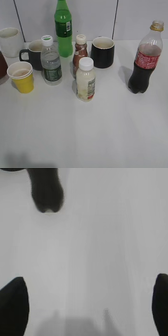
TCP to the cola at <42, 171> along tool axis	12 inches
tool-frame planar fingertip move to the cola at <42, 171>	left 3 inches / up 1 inch
